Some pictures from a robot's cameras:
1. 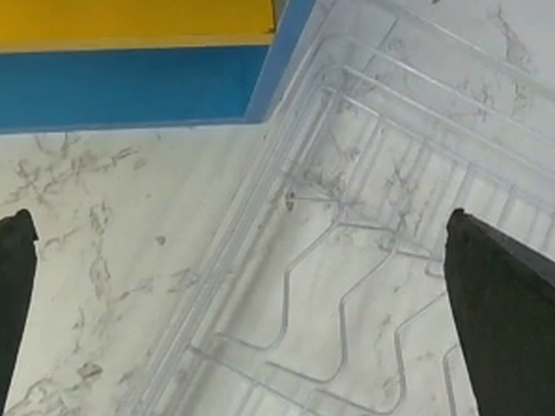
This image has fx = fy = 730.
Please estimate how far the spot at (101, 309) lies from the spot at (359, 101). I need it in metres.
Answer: 0.202
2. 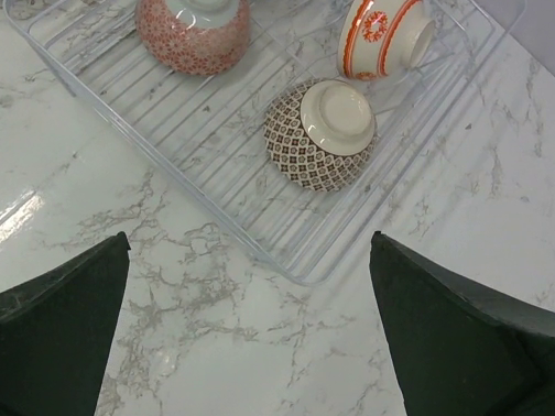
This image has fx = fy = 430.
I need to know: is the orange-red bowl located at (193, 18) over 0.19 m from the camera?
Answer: yes
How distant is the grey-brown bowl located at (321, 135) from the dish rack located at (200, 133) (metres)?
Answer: 0.124
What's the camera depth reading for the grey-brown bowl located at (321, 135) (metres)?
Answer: 0.380
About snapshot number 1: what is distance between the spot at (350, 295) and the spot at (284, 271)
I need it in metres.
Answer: 0.041
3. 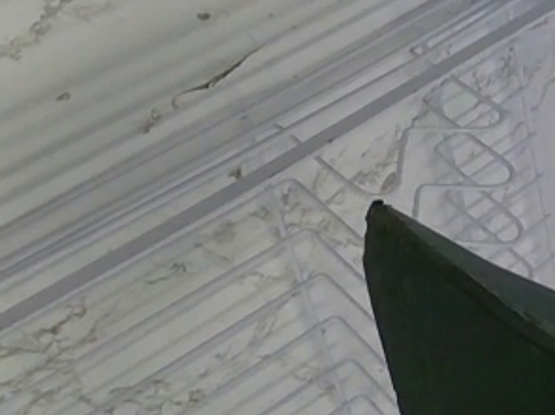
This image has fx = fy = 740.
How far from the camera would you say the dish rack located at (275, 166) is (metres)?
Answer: 0.395
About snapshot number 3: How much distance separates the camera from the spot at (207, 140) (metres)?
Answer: 0.369
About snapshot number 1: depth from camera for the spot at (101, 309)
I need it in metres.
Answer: 0.420
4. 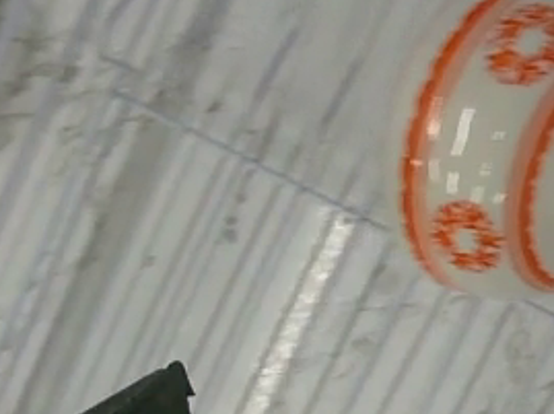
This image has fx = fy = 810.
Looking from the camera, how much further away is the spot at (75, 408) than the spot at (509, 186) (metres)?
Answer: 0.193
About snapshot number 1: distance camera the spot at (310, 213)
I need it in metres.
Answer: 0.447
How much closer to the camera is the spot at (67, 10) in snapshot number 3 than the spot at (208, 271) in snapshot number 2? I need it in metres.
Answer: 0.089
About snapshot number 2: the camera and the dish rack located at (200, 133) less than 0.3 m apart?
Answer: no
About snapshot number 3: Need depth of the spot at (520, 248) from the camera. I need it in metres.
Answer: 0.516
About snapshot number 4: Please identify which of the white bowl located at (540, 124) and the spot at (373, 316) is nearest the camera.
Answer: white bowl located at (540, 124)
